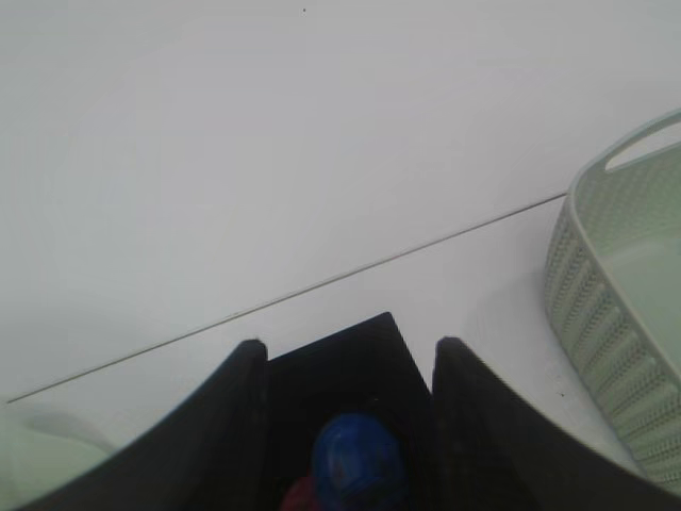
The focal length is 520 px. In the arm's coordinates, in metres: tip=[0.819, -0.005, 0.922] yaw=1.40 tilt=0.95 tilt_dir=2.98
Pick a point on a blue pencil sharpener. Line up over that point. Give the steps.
Blue pencil sharpener: at (359, 463)
Where the gripper would land: (348, 468)
Error right in the image: about 0.005 m
Error up in the image: about 0.002 m
Image right, in the arm's axes = (cos(yaw), sin(yaw)) = (cos(1.40), sin(1.40)) = (0.170, 0.985)
Image up, in the arm's axes = (-sin(yaw), cos(yaw)) = (-0.985, 0.170)
Move = error right * image right + error up * image up = 0.005 * (0.170, 0.985) + 0.002 * (-0.985, 0.170) = (-0.001, 0.005) m
New position = tip + move = (0.819, -0.005) + (-0.001, 0.005) = (0.818, 0.000) m
Distance to move = sqrt((-0.001)^2 + 0.005^2) = 0.005 m
Lined up to begin with (within 0.02 m)? 0.005 < 0.02, so yes
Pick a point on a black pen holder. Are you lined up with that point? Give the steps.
Black pen holder: at (351, 367)
Where the gripper would land: (348, 468)
Error right in the image: about 0.001 m
Error up in the image: about 0.030 m
Image right, in the arm's axes = (cos(yaw), sin(yaw)) = (cos(1.40), sin(1.40)) = (0.170, 0.985)
Image up, in the arm's axes = (-sin(yaw), cos(yaw)) = (-0.985, 0.170)
Move = error right * image right + error up * image up = 0.001 * (0.170, 0.985) + 0.030 * (-0.985, 0.170) = (-0.029, 0.006) m
New position = tip + move = (0.819, -0.005) + (-0.029, 0.006) = (0.790, 0.001) m
Distance to move = sqrt((-0.029)^2 + 0.006^2) = 0.030 m
Lined up (within 0.02 m)? 0.030 >= 0.02, so no
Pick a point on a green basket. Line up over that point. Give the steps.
Green basket: at (617, 320)
Where the gripper would land: (348, 468)
Error right in the image: about 0.109 m
Error up in the image: about 0.051 m
Image right, in the arm's axes = (cos(yaw), sin(yaw)) = (cos(1.40), sin(1.40)) = (0.170, 0.985)
Image up, in the arm's axes = (-sin(yaw), cos(yaw)) = (-0.985, 0.170)
Move = error right * image right + error up * image up = 0.109 * (0.170, 0.985) + 0.051 * (-0.985, 0.170) = (-0.032, 0.116) m
New position = tip + move = (0.819, -0.005) + (-0.032, 0.116) = (0.787, 0.111) m
Distance to move = sqrt((-0.032)^2 + 0.116^2) = 0.120 m
Lined up to begin with (within 0.02 m)? 0.120 >= 0.02, so no
